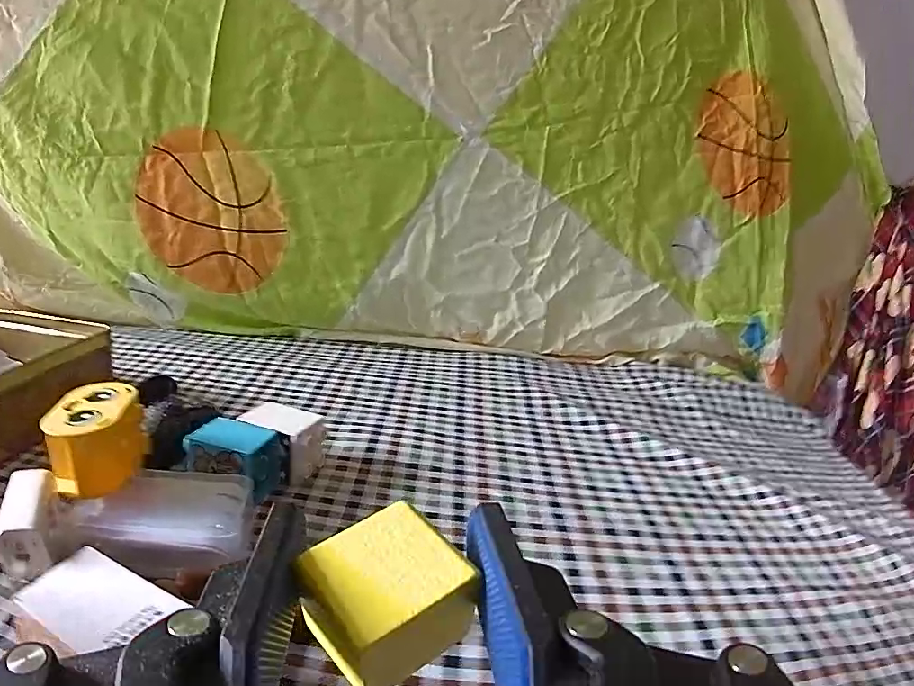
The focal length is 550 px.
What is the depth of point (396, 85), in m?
0.451
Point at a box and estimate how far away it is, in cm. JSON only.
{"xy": [303, 431], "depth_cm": 28.9}
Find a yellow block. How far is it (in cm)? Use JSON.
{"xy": [388, 590], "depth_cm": 9.7}
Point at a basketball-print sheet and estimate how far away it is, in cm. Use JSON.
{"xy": [458, 49], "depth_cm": 44.0}
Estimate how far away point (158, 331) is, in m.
0.543
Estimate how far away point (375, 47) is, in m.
0.439
